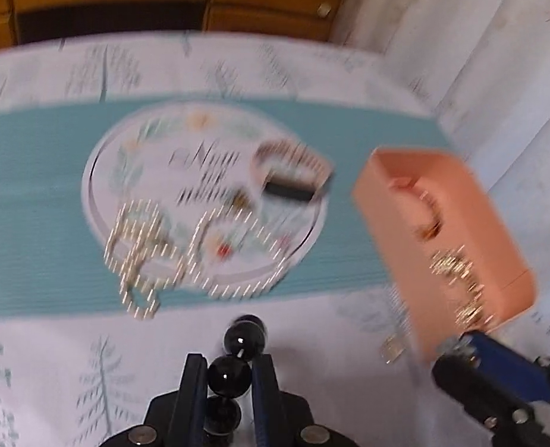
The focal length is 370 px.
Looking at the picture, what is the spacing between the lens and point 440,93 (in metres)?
0.627

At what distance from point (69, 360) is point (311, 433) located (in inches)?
7.02

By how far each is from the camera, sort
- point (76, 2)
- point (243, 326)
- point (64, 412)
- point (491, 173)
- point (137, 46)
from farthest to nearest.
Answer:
point (76, 2) > point (491, 173) > point (137, 46) > point (64, 412) > point (243, 326)

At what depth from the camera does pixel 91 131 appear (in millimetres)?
297

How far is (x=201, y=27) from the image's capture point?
2.782 feet

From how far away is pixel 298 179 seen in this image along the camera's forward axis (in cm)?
29.6

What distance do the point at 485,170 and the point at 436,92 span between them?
0.184m

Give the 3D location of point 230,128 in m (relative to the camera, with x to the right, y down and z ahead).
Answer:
(-0.041, -0.091, 0.339)

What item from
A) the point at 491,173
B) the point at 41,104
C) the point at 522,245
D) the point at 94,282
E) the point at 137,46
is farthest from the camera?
the point at 491,173

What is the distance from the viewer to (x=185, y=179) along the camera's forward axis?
11.38 inches

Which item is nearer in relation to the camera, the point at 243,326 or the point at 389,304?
the point at 243,326

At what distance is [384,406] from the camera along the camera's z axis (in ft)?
0.727

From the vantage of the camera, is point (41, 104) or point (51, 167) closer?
point (51, 167)

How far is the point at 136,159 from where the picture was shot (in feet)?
0.952

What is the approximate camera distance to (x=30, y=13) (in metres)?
0.651

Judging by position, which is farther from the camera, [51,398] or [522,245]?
[522,245]

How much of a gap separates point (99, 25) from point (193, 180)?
76.1 centimetres

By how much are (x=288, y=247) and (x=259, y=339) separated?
6.04 inches

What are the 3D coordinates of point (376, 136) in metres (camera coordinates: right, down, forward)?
(0.116, -0.100, 0.397)

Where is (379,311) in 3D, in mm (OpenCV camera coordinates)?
(80, 65, 265)

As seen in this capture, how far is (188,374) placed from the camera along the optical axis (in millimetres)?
101

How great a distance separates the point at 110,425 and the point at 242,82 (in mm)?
359

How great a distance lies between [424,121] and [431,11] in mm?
327
